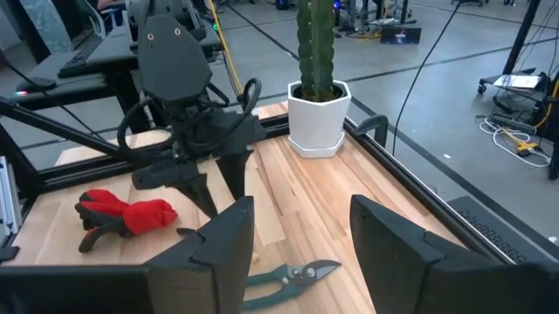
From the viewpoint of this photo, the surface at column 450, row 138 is 214 cm away.
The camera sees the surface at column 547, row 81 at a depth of 225 cm.
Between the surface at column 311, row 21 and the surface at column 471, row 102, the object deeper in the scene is the surface at column 471, row 102.
